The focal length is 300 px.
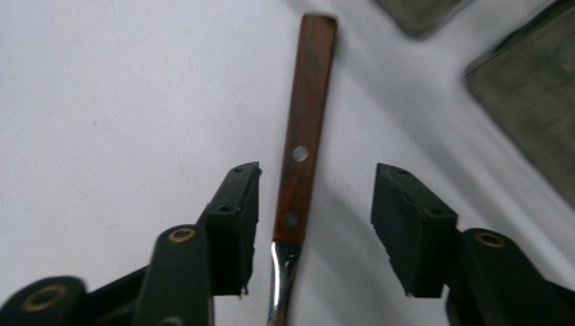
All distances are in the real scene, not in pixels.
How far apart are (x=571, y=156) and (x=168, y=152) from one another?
0.507ft

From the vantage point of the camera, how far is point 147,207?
0.130 m

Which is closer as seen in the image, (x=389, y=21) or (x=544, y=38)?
(x=544, y=38)

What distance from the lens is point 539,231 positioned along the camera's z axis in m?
0.121

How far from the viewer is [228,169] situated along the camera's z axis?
129 mm

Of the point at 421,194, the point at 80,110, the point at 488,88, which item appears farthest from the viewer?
the point at 80,110

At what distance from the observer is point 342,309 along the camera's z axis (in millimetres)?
122

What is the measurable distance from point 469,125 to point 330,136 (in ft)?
0.197

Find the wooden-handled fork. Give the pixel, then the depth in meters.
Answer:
(299, 146), 0.121 meters

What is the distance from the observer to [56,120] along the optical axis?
136 millimetres

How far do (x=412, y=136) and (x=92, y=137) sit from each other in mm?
143

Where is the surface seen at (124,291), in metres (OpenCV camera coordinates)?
(-0.035, 0.027, 0.063)

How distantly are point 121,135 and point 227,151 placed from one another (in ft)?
0.163

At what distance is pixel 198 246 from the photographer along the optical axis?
63mm

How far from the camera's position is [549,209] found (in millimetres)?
121

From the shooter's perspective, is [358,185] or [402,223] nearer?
[402,223]

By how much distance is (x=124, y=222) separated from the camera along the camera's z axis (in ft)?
0.427

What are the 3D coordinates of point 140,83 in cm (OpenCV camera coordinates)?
(-6.7, -3.7, 13.5)
